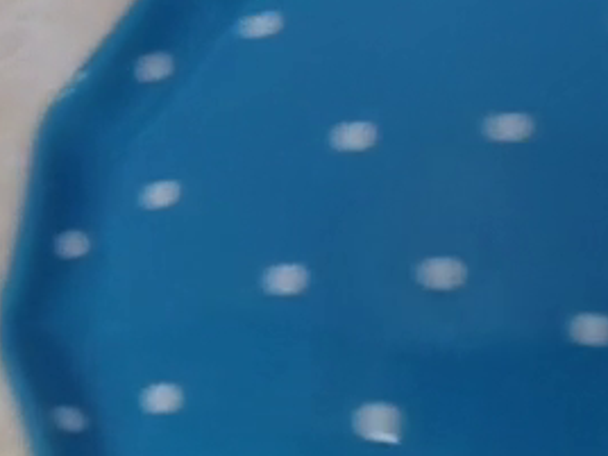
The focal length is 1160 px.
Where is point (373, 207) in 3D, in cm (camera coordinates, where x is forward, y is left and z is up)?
(24.6, -1.5, 0.4)

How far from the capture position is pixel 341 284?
0.242 m

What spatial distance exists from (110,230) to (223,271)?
0.030 metres

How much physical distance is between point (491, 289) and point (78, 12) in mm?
156

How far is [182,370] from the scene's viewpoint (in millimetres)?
244

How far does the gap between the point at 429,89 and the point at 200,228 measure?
5.9cm

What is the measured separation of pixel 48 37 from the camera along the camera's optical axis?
0.323m

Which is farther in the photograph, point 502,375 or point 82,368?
point 82,368

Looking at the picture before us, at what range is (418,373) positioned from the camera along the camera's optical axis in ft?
0.754

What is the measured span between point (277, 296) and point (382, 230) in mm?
26

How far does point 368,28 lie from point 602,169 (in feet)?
0.208

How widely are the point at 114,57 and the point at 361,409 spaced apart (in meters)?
0.101

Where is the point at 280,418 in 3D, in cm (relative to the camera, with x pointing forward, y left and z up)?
(23.4, 0.5, -3.9)

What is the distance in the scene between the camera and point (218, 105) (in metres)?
0.266

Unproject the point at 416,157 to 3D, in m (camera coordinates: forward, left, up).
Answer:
(0.248, -0.024, 0.015)

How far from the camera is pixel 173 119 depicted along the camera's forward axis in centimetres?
26.8

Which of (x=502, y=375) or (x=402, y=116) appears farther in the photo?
(x=402, y=116)

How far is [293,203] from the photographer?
0.826 ft

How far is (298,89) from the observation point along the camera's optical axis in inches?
10.32

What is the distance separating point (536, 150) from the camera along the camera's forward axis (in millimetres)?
241
